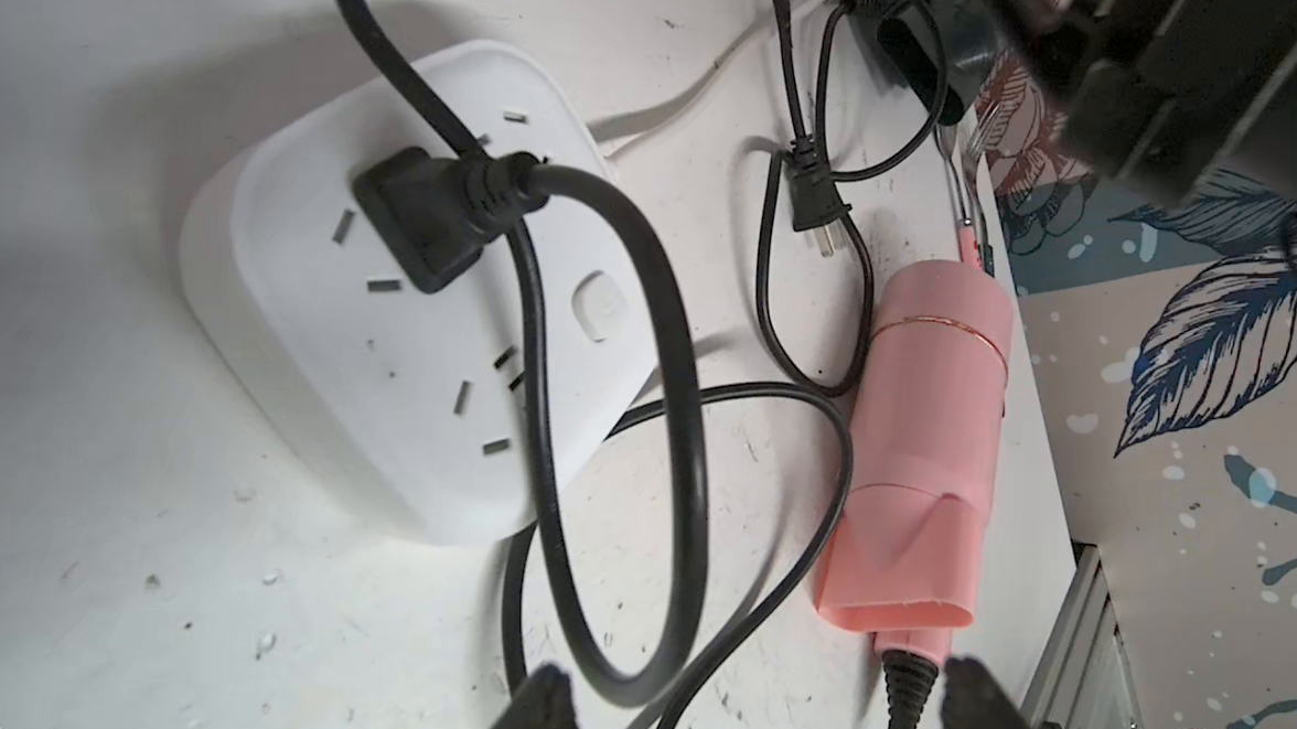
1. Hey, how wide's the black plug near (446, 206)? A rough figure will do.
3 centimetres
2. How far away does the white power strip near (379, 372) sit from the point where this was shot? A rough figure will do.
15 centimetres
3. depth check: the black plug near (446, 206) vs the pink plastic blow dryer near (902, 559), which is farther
the pink plastic blow dryer
